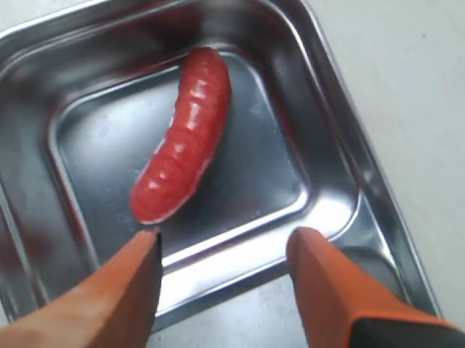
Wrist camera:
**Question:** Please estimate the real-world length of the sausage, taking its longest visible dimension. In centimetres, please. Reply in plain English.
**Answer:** Physically, the sausage is about 9.1 centimetres in length.

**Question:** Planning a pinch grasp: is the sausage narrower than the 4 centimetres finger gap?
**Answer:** Yep.

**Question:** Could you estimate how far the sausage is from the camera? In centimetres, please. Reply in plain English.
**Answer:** The sausage appears at a camera distance of 16.7 centimetres.

